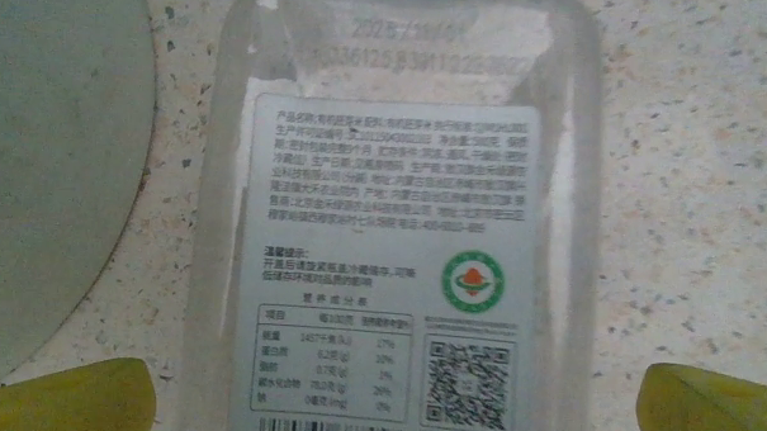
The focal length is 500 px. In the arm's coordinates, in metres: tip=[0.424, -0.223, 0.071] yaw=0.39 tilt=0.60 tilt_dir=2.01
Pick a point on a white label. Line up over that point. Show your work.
White label: at (382, 380)
Going straight down, the gripper lands at: (394, 380)
Error right in the image ≈ -0.002 m
Error up in the image ≈ 0.001 m
Image right, in the arm's axes = (cos(yaw), sin(yaw)) = (cos(0.39), sin(0.39)) = (0.925, 0.380)
Image up, in the arm's axes = (-sin(yaw), cos(yaw)) = (-0.380, 0.925)
Move = error right · image right + error up · image up = -0.002 · (0.925, 0.380) + 0.001 · (-0.380, 0.925) = (-0.002, 0.000) m
Goal = tip + move = (0.424, -0.223) + (-0.002, 0.000) = (0.422, -0.223) m
Distance to move = √((-0.002)² + 0.000²) = 0.002 m
Already lined up (within 0.02 m)? 0.002 < 0.02, so yes
